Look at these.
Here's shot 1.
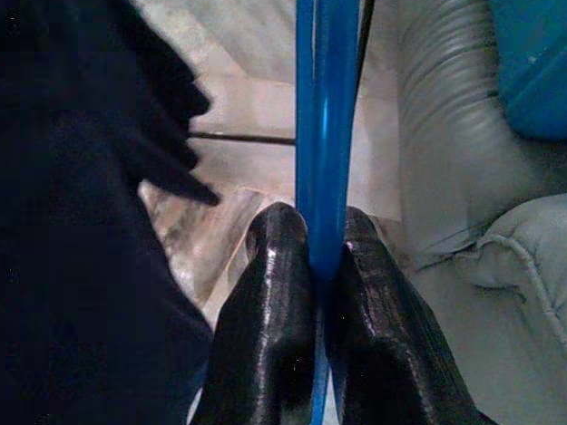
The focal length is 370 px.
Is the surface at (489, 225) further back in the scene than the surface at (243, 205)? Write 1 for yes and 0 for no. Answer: 0
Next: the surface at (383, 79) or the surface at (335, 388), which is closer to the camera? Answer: Of the surface at (383, 79) and the surface at (335, 388), the lower depth value goes to the surface at (335, 388).
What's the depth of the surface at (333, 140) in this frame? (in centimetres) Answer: In this image, the depth of the surface at (333, 140) is roughly 6.1 cm.
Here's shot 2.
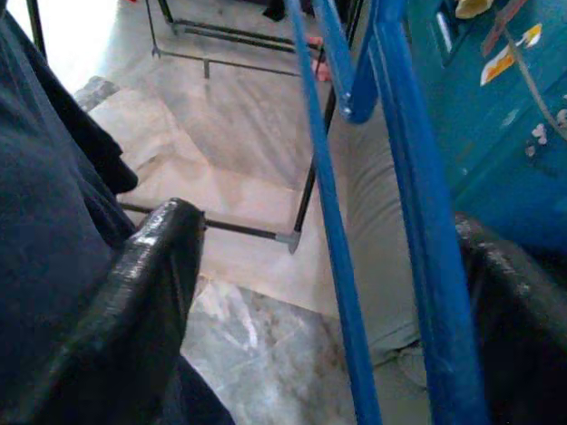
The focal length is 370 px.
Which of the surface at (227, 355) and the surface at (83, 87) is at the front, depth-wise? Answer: The surface at (227, 355) and the surface at (83, 87) differ in depth, and the closer of them is the surface at (227, 355).
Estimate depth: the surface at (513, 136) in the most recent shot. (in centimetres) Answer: The surface at (513, 136) in the most recent shot appears at a camera distance of 31.4 cm.
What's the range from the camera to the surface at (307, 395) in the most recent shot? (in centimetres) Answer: The z-distance from the camera to the surface at (307, 395) in the most recent shot is 69.1 cm.
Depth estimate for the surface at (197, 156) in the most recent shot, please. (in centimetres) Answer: The depth of the surface at (197, 156) in the most recent shot is 97.4 cm.
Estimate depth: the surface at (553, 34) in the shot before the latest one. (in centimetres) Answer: Along the camera's viewing axis, the surface at (553, 34) in the shot before the latest one is 29.9 cm out.
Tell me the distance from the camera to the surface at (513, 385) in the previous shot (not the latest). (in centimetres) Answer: The distance from the camera to the surface at (513, 385) in the previous shot (not the latest) is 34.7 cm.
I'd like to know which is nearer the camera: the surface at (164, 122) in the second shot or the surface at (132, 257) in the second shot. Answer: Between the surface at (164, 122) in the second shot and the surface at (132, 257) in the second shot, the one that comes first in depth is the surface at (132, 257) in the second shot.
